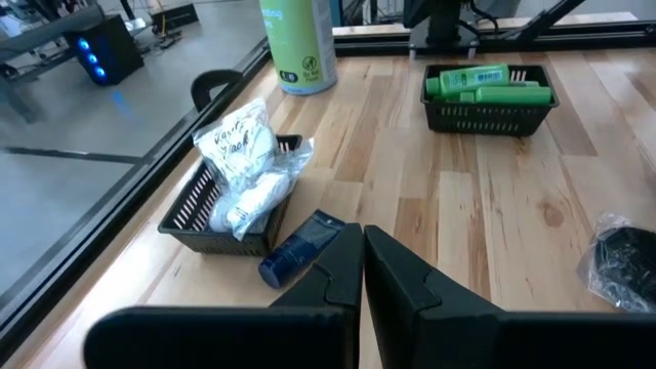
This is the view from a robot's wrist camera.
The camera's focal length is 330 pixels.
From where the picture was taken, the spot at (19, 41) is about 10 ft away.
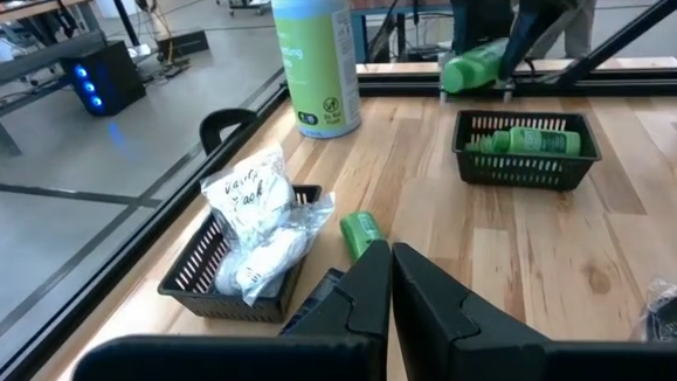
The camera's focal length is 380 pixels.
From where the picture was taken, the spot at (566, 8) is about 1 ft away.
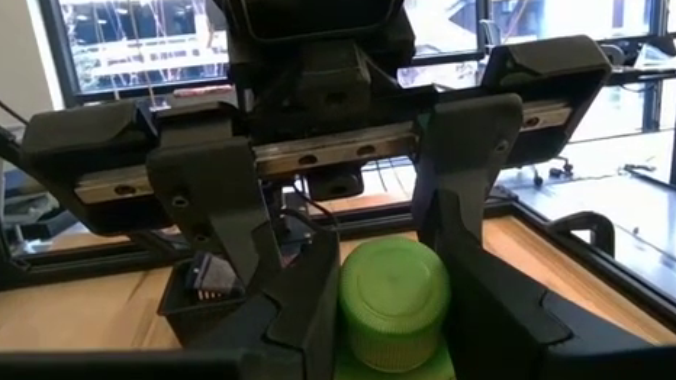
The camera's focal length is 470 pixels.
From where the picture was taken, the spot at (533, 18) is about 12 ft away.
